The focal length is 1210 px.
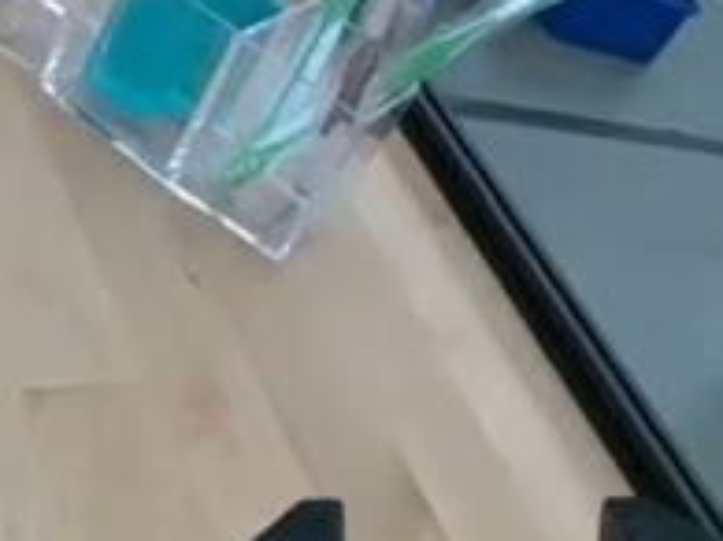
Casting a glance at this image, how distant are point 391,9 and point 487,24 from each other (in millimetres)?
42

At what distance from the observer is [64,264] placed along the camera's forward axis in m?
0.438

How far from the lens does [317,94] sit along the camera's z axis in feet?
1.536

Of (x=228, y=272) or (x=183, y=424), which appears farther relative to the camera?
(x=228, y=272)

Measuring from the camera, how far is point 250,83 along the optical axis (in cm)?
47.6

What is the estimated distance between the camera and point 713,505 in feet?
1.617

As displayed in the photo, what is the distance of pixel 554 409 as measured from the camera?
1.719 ft

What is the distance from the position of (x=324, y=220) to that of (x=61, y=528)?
0.673 ft

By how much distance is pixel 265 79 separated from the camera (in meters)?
0.474

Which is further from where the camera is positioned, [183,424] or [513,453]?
[513,453]

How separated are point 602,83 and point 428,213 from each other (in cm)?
263.0

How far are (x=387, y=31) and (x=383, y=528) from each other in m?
0.185

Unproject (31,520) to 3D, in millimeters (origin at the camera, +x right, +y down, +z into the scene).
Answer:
(-99, 75, 354)

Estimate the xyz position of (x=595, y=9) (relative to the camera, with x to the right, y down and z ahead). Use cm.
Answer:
(60.1, -67.0, 314.5)

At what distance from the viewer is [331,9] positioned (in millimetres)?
460

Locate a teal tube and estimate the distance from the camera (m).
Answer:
[164,38], 0.491 m

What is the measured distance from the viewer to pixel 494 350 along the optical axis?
20.95 inches

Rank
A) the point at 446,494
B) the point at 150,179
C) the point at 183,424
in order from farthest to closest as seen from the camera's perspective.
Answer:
the point at 150,179, the point at 446,494, the point at 183,424
